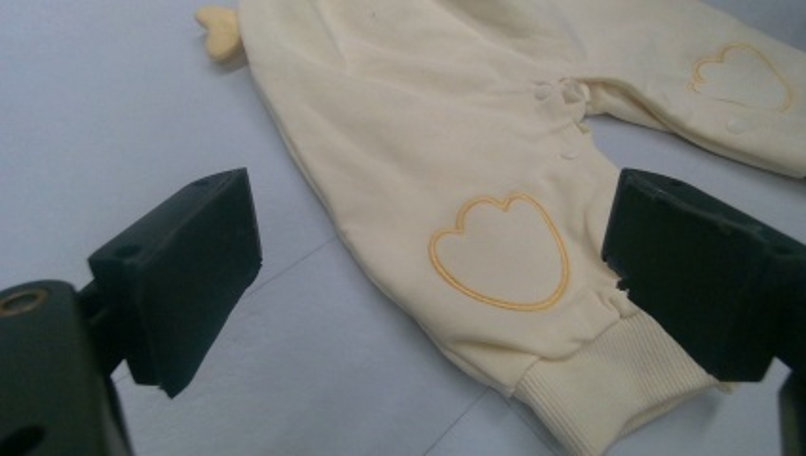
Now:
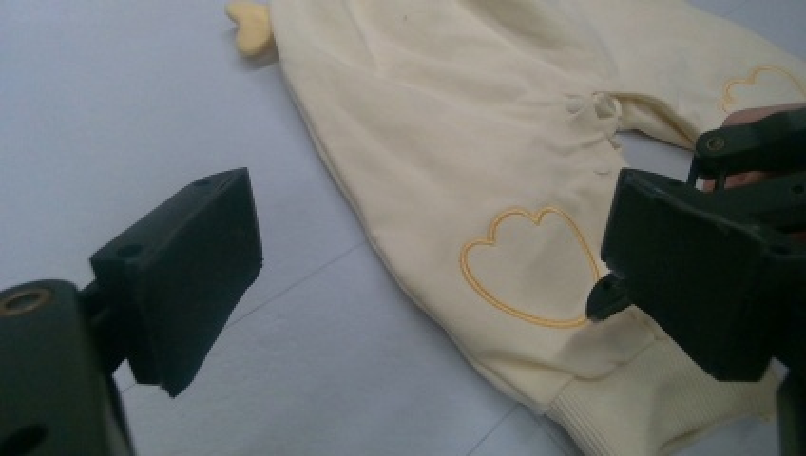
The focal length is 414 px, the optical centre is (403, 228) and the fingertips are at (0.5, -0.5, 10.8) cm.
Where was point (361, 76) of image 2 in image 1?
[330, 74]
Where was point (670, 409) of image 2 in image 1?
[635, 384]
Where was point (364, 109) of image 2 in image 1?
[332, 106]
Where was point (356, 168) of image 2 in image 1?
[326, 165]
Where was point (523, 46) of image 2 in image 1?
[493, 36]
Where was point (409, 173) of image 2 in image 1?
[378, 168]
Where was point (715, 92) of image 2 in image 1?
[684, 72]
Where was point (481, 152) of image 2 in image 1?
[449, 143]
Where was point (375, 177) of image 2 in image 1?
[344, 173]
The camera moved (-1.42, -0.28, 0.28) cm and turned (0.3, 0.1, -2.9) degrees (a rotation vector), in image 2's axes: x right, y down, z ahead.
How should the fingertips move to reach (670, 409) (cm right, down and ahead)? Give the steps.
Match in image 1: (635, 384)
Lens distortion: small
Without the rotation = (635, 384) rotated by (-0.3, -0.1, 2.9) degrees = (626, 398)
Shift in x = 626 − 670 = -44 px
Pixels from centre = 626 − 403 = 223 px
Depth = (focal length × move right − pixels from centre × move ahead) / shift = (414 × (-1.42) − 223 × 0.28) / (-44) = (-587.88 − 62.44) / (-44) = -650.32 / (-44) = 14.8 cm
Right of the camera ≈ 9.7 cm
Down from the camera ≈ 6.6 cm
From the fingertips = (right, down, depth) − fingertips = (9.7, 6.6, 14.8) − (0.5, -0.5, 10.8) = (9.2, 7.1, 4.0) cm
Would the fingertips close on that exact spot? no
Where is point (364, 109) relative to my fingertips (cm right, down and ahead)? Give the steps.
Match in image 1: (332, 106)
Lens distortion: small
Without the rotation = (332, 106) rotated by (-0.3, -0.1, 2.9) degrees = (338, 105)
Shift in x = 338 − 364 = -26 px
Pixels from centre = 338 − 403 = -65 px
Depth = (focal length × move right − pixels from centre × move ahead) / shift = (414 × (-1.42) − (-65) × 0.28) / (-26) = (-587.88 − (-18.2)) / (-26) = -569.68 / (-26) = 21.9 cm
Right of the camera = (x − centre x) × depth / focal length = (364 − 403) × 21.9 / 414 = -2.1 cm
Down from the camera = (y − centre y) × depth / focal length = (109 − 228) × 21.9 / 414 = -6.3 cm
From the fingertips = (right, down, depth) − fingertips = (-2.1, -6.3, 21.9) − (0.5, -0.5, 10.8) = (-2.6, -5.8, 11.1) cm
Would the fingertips close on that exact spot? no
